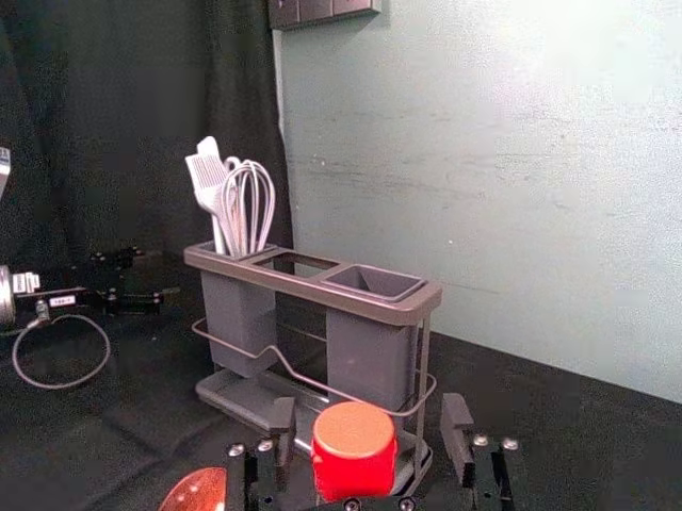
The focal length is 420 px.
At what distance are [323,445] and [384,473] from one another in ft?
0.073

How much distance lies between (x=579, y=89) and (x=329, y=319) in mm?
590

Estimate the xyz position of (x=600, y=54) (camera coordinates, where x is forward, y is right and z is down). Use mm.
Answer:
(620, 388, -301)

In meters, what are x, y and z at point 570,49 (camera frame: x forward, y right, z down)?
(0.638, 0.354, -0.319)

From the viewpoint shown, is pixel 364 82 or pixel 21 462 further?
pixel 364 82

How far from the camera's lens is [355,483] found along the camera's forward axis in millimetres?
136

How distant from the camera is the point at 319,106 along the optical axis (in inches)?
36.88

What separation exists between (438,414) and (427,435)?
0.034 meters

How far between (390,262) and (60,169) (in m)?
0.675

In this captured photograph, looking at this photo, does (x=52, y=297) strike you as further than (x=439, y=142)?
No

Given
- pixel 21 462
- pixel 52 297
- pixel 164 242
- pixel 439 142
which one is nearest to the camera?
pixel 21 462

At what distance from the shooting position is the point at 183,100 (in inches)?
34.15

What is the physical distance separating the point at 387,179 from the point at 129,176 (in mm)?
530

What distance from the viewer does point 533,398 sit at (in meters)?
0.434

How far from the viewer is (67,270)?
0.443 m

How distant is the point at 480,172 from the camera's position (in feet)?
2.525

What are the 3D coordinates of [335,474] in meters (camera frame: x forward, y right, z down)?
(0.136, -0.002, 0.071)

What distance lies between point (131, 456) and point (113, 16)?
76.0 cm

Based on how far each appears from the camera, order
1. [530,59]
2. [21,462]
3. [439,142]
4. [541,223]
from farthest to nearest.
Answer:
[439,142] → [541,223] → [530,59] → [21,462]

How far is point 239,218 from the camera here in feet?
1.272

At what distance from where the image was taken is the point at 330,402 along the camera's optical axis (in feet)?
1.114

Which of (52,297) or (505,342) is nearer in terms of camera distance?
(52,297)

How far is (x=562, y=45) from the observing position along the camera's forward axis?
64.3 cm
